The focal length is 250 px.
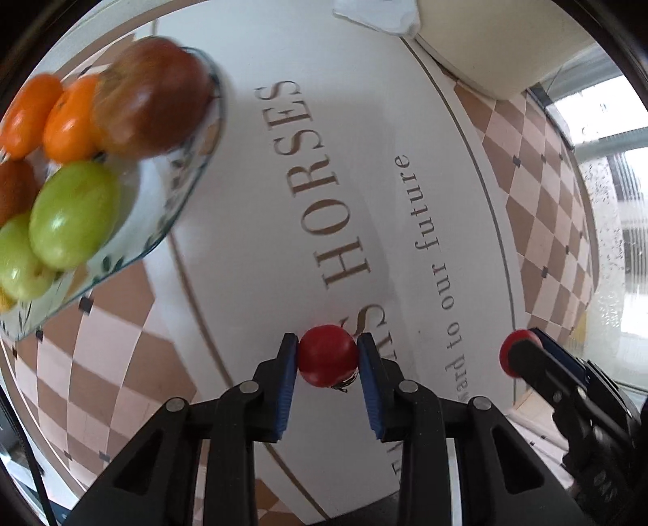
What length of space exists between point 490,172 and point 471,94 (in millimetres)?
90

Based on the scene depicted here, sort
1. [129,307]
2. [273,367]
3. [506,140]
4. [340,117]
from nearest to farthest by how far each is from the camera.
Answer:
[273,367] → [129,307] → [340,117] → [506,140]

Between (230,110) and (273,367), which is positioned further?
(230,110)

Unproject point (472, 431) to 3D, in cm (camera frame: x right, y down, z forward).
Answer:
(4.5, 4.8, 5.5)

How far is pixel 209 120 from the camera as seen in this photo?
100 millimetres

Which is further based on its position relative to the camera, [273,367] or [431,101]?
[431,101]

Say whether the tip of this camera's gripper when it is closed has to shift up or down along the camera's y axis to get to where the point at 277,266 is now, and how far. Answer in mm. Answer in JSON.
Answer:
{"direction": "up", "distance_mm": 40}

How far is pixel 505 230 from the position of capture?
0.569 ft

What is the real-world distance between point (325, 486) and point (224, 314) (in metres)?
0.160

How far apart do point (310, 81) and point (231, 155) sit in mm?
79

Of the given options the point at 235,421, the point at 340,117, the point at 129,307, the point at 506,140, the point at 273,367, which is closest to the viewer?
the point at 235,421

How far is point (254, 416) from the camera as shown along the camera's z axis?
0.070 m

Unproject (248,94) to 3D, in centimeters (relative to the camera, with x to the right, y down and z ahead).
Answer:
(-5.1, -11.9, 12.7)

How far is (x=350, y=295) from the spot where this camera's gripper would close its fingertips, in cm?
3.0

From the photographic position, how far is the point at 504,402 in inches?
7.35

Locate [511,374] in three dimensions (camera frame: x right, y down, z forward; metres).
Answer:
(0.102, 0.054, 0.100)

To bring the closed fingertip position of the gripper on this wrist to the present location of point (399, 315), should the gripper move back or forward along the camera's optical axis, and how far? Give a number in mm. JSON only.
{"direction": "forward", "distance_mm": 22}

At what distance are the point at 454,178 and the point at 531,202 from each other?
0.393ft

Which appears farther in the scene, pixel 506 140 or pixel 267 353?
pixel 506 140

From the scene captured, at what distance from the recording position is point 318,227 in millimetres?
140

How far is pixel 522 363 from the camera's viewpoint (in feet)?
0.300

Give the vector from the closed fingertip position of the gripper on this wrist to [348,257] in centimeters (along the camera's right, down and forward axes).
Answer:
(1.3, -4.4, 1.3)

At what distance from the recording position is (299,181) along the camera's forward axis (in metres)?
0.136

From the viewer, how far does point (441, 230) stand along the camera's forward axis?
0.157m

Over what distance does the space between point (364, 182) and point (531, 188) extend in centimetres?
20.2

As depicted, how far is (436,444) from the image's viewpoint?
51 millimetres
